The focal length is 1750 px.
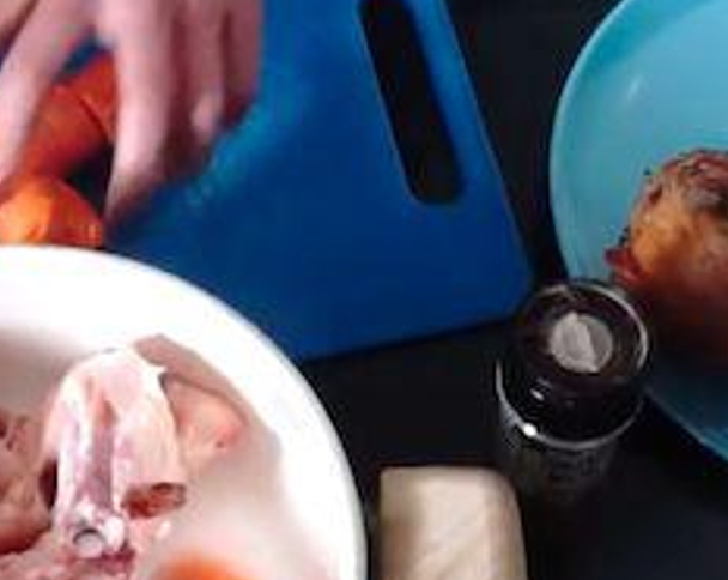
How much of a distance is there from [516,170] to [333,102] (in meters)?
0.08

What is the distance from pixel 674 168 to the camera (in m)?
0.68

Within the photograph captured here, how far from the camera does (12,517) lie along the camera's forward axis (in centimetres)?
59

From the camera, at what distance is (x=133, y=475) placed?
22.3 inches

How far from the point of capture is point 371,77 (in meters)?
0.77

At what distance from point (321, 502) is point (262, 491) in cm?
5

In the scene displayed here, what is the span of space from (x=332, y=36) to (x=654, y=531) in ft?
0.85

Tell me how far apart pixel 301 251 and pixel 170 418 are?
0.18 meters

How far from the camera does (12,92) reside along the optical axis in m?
0.63

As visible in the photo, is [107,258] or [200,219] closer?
[107,258]

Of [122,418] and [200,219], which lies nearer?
[122,418]

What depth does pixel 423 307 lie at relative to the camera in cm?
72

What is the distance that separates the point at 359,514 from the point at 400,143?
288mm

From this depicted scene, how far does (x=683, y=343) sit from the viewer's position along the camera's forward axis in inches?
26.7

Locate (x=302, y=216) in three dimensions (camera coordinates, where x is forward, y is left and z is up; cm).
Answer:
(74, 3, 3)

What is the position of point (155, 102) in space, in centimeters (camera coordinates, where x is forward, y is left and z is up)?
(64, 8, 7)

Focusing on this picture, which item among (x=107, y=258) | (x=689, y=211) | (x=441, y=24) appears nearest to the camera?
(x=107, y=258)

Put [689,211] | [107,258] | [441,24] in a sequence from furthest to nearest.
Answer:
[441,24] → [689,211] → [107,258]

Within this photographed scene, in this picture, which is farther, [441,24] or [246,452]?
[441,24]

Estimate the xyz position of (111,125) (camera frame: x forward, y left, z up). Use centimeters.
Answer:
(72, 10, 7)

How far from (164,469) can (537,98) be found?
0.97 feet

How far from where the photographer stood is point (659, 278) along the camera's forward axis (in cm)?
67

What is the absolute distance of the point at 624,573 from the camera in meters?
0.67
